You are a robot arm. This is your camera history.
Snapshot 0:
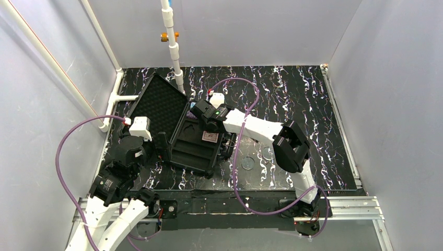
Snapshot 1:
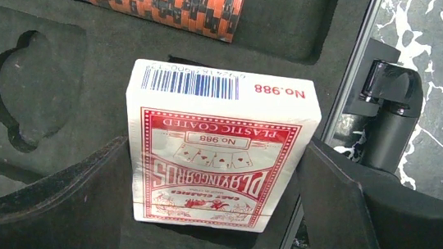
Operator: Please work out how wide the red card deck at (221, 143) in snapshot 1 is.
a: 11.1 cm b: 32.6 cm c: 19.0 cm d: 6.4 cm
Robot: d
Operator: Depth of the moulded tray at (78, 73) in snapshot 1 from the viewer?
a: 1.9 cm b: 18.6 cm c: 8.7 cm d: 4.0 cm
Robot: b
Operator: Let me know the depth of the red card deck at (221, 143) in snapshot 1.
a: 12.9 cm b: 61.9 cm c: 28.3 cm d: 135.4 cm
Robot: a
